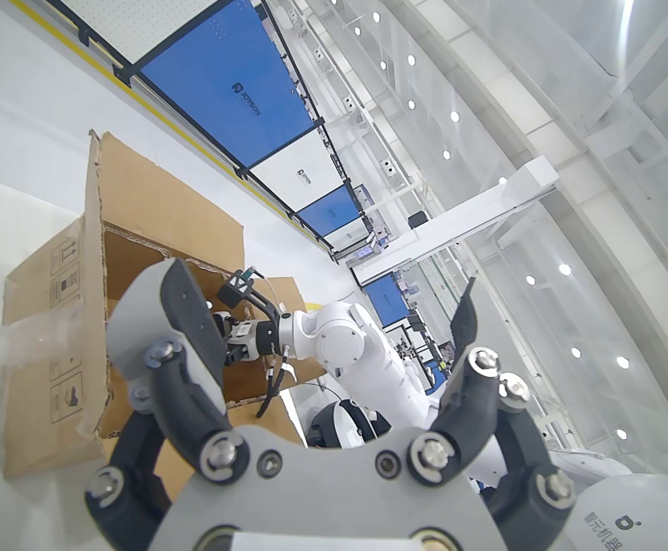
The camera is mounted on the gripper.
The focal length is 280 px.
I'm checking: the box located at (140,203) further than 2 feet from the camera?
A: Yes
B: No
B
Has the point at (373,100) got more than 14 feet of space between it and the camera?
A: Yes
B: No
A
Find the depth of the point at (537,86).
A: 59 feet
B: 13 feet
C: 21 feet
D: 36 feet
C
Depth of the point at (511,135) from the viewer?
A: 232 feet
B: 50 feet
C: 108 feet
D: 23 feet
D
